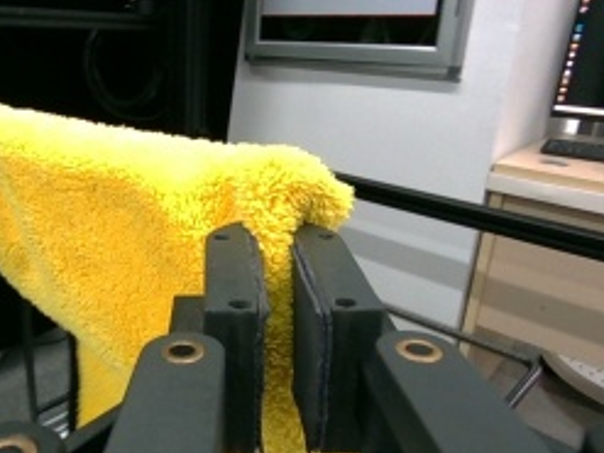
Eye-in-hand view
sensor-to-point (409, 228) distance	57 inches.
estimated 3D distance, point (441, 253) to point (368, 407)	54 inches.
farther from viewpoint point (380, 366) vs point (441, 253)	Point (441, 253).
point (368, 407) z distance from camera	3 inches.
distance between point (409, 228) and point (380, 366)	55 inches.
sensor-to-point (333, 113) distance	58 inches.
